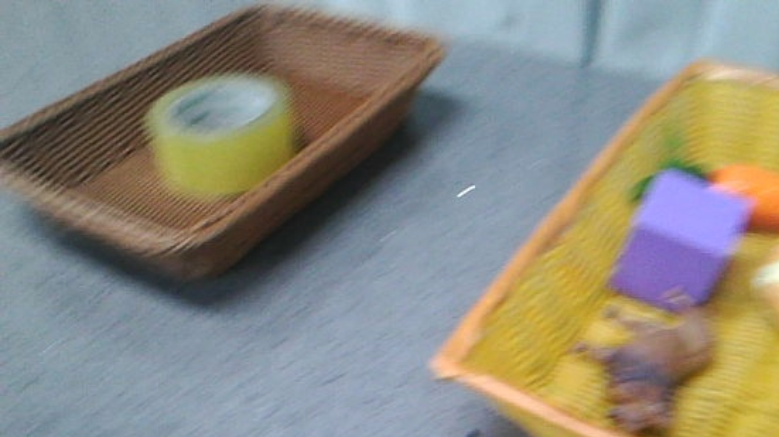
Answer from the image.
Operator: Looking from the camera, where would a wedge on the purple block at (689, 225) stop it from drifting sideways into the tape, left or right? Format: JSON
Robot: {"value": "left"}
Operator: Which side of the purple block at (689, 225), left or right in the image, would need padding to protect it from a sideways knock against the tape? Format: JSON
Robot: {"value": "left"}
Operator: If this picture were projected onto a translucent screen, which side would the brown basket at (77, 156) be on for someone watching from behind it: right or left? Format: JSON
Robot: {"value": "right"}
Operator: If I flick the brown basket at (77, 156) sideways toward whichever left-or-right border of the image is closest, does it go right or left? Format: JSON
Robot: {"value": "left"}
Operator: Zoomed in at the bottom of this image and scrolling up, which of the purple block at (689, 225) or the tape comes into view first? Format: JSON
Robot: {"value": "the purple block"}
